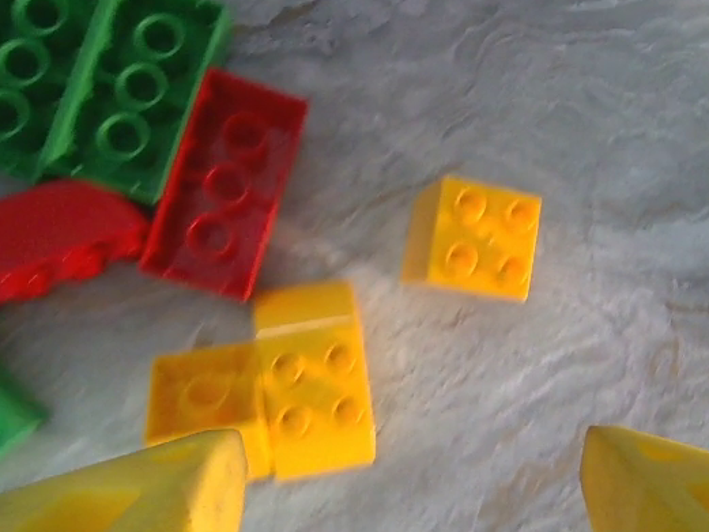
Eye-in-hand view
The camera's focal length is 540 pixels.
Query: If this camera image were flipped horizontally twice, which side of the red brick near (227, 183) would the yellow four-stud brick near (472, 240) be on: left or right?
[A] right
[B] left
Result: A
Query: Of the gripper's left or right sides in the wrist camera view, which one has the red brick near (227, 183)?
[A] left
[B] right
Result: A
